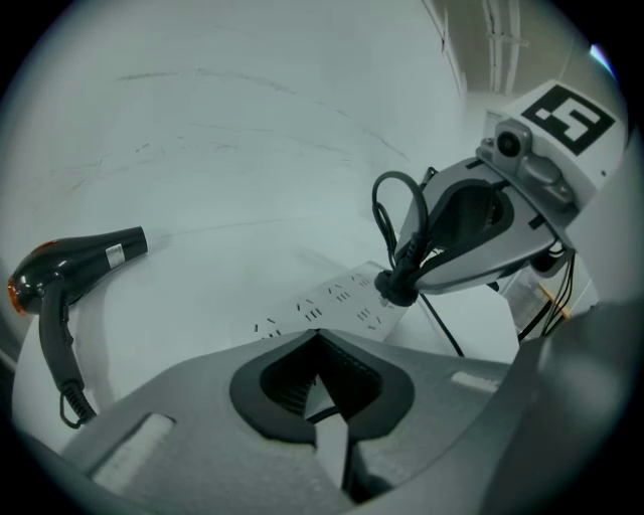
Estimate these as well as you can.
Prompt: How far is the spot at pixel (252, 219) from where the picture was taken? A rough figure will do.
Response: 343 mm

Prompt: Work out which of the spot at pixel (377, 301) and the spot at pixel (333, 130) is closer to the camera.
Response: The spot at pixel (377, 301)

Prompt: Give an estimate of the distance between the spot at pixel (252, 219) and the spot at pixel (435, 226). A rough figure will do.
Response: 358 mm

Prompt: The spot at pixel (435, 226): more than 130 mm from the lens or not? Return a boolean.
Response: False

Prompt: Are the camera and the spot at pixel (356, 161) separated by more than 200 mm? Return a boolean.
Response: True

